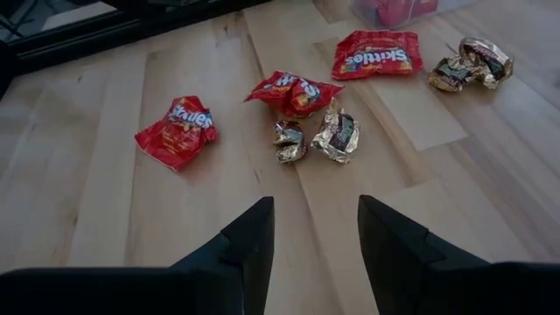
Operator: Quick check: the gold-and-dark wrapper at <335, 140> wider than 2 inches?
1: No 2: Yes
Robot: 1
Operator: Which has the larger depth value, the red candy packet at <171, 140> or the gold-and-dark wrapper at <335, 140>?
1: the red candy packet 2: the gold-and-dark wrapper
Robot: 1
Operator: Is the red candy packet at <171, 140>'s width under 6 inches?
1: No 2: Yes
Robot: 2
